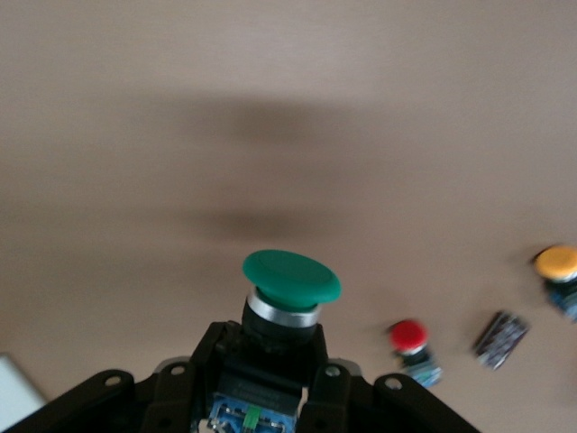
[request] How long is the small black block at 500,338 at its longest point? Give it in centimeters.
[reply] about 6.6 cm
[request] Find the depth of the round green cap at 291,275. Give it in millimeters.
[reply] about 132 mm
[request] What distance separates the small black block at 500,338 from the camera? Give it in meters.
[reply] about 0.382 m
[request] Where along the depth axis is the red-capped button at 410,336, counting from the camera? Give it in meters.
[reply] about 0.380 m
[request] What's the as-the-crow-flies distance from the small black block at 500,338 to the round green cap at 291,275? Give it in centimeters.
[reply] about 35.9 cm
